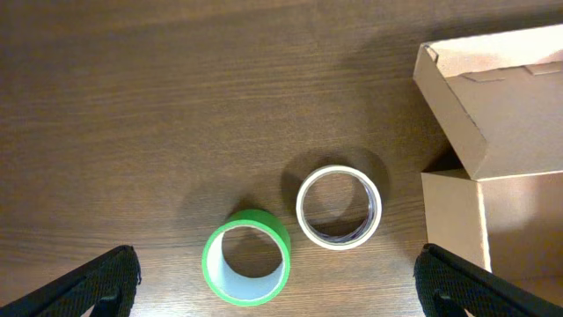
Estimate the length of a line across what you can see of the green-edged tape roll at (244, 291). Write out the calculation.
Physical size ≈ 8.8 cm
Opposite edges: (202, 258), (289, 258)
Apparent size = 289 − 202 = 87 px
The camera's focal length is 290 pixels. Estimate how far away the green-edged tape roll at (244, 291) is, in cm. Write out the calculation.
Distance from the camera = focal length × physical size / apparent size = 290 × 8.8 / 87 = 29.3 cm
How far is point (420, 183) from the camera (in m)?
0.32
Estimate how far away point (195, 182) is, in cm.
34.0
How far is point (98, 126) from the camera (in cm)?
34.7
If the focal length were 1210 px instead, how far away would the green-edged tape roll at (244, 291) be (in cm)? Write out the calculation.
Distance from the camera = focal length × physical size / apparent size = 1210 × 8.8 / 87 = 122.4 cm
